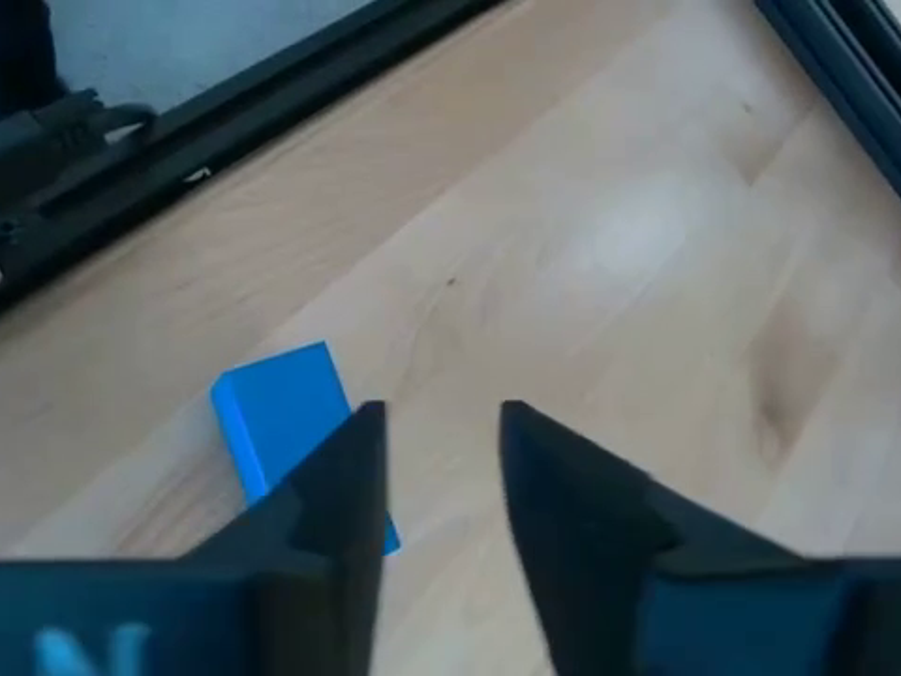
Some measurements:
Q1. Is the blue block less than 100 millimetres from where the fingers end?
A1. Yes.

